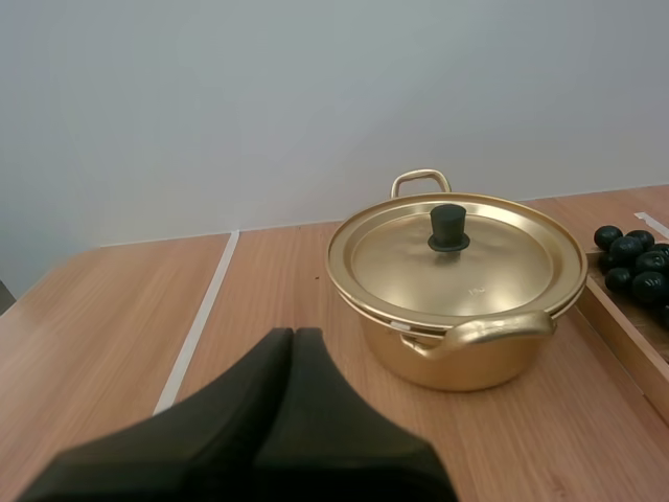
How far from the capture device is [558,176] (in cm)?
47.4

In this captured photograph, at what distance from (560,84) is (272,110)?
0.997 feet

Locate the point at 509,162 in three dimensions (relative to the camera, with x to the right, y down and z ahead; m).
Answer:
(0.192, -0.100, 0.465)

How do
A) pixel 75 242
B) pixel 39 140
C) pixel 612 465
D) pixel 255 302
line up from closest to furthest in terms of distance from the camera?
pixel 612 465 → pixel 255 302 → pixel 39 140 → pixel 75 242

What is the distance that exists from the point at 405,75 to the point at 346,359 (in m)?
0.289

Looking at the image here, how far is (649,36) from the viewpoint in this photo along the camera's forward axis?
0.398m

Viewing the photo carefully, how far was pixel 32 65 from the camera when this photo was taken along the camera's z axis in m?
0.405

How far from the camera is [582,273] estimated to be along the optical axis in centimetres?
24.3

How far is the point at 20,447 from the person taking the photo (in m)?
0.269

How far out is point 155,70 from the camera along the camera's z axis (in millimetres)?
410

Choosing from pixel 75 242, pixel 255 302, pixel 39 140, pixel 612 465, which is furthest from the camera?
pixel 75 242

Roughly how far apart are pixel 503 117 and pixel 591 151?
0.377ft

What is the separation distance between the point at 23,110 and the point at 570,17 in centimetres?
56.5

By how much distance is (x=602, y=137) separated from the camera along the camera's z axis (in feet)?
1.478

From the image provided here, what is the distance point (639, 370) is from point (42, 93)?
1.898 feet

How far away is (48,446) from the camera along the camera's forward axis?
0.267 meters

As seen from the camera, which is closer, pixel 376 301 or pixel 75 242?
pixel 376 301

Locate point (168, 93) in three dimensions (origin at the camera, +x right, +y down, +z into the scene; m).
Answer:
(-0.181, -0.163, 0.422)

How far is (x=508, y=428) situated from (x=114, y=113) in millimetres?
467

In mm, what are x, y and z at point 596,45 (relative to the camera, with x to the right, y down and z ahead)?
(254, -204, 402)

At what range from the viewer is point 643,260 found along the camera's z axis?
287 mm

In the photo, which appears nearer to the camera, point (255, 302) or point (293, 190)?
point (255, 302)

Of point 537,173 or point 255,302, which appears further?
point 537,173
